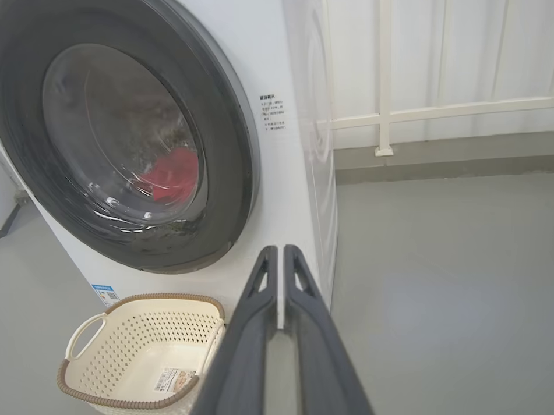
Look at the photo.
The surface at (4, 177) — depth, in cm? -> Maybe 140.2 centimetres.
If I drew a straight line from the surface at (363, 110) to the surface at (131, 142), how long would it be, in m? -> Straight line: 0.794 metres.
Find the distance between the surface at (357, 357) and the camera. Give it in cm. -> Close to 51.0 centimetres.
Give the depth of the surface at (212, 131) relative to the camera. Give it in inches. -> 13.3 inches.
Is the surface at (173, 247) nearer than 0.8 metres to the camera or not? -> Yes.
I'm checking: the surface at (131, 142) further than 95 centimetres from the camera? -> No.
